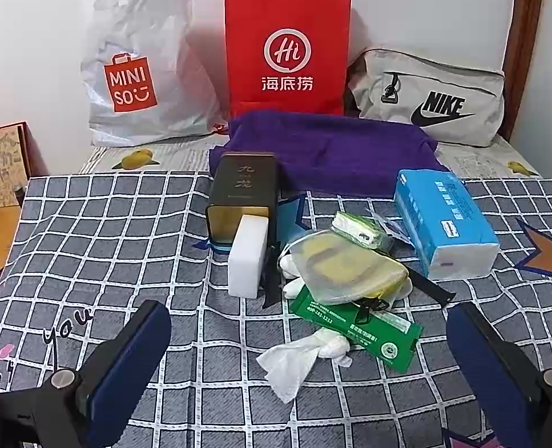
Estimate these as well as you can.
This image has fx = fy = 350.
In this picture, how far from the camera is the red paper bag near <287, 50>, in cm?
58.2
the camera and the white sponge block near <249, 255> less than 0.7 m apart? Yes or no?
Yes
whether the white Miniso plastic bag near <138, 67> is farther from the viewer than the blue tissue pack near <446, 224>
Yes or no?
Yes
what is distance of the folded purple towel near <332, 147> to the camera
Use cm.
60.3
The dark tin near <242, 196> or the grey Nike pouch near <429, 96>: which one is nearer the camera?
dark tin
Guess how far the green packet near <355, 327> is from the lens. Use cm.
31.6
